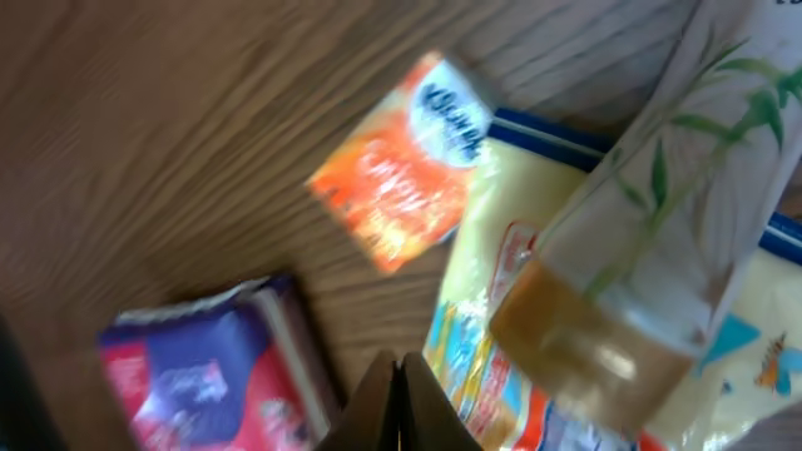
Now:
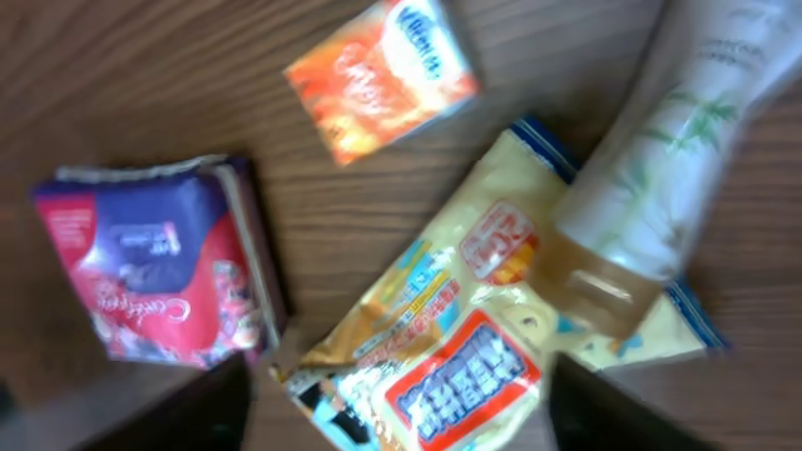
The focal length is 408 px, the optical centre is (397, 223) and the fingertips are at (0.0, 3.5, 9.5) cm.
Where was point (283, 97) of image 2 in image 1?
[315, 206]
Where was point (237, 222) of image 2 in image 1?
[284, 350]
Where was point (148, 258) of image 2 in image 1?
[197, 405]
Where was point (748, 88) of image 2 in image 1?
out of view
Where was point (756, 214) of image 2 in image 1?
out of view
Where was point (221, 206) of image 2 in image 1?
[262, 337]
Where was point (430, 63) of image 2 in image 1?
[470, 140]
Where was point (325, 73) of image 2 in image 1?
[350, 176]
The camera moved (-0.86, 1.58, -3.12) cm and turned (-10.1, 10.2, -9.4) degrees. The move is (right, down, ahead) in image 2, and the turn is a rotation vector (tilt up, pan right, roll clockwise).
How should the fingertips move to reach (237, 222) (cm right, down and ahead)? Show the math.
Match in image 1: (284, 350)
Lens distortion: small
Without the rotation = (284, 350) rotated by (10.1, -10.2, 9.4) degrees = (192, 254)
Shift in x = 192 - 237 = -45 px
Pixels from centre = 192 - 397 = -205 px
Depth = (focal length * move right - pixels from centre * move ahead) / shift = (408 * (-0.86) - (-205) * (-3.12)) / (-45) = (-350.88 - 639.6) / (-45) = -990.48 / (-45) = 22.0 cm
Right of the camera = (x - centre x) * depth / focal length = (237 - 397) * 22.0 / 408 = -8.6 cm
Down from the camera = (y - centre y) * depth / focal length = (222 - 223) * 22.0 / 408 = -0.1 cm
Offset = (right, down, depth) - fingertips = (-8.6, -0.1, 22.0) - (0.0, 3.5, 9.5) = (-8.6, -3.6, 12.5) cm
Between the fingers? no
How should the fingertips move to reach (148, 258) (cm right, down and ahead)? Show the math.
Match in image 1: (197, 405)
Lens distortion: small
Without the rotation = (197, 405) rotated by (10.1, -10.2, 9.4) degrees = (88, 298)
Shift in x = 88 - 148 = -60 px
Pixels from centre = 88 - 397 = -309 px
Depth = (focal length * move right - pixels from centre * move ahead) / shift = (408 * (-0.86) - (-309) * (-3.12)) / (-60) = (-350.88 - 964.08) / (-60) = -1314.96 / (-60) = 21.9 cm
Right of the camera = (x - centre x) * depth / focal length = (148 - 397) * 21.9 / 408 = -13.4 cm
Down from the camera = (y - centre y) * depth / focal length = (258 - 223) * 21.9 / 408 = 1.9 cm
Offset = (right, down, depth) - fingertips = (-13.4, 1.9, 21.9) - (0.0, 3.5, 9.5) = (-13.4, -1.6, 12.4) cm
Between the fingers? no
